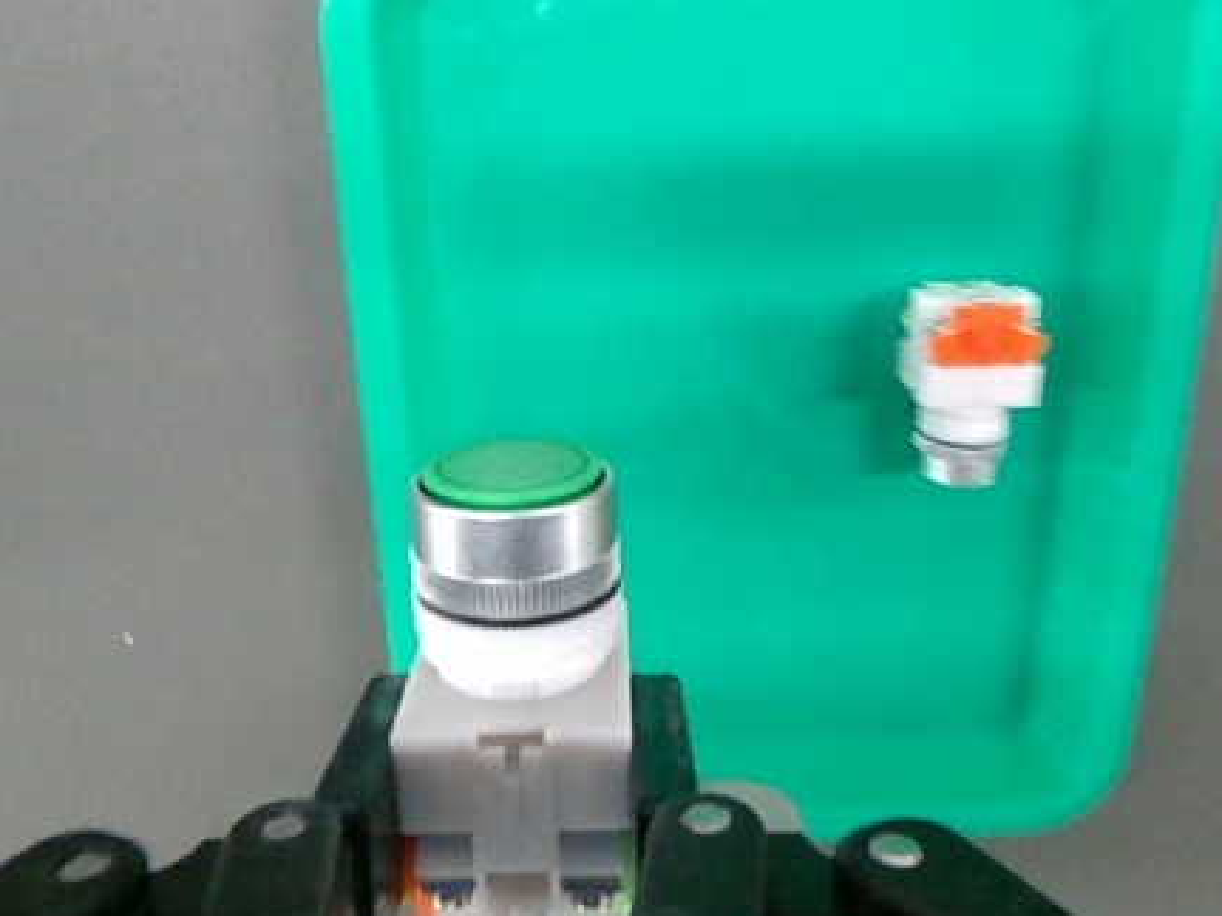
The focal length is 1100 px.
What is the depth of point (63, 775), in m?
0.43
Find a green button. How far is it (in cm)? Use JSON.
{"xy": [503, 475], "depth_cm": 14.9}
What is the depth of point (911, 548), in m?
0.40
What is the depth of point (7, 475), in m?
0.38
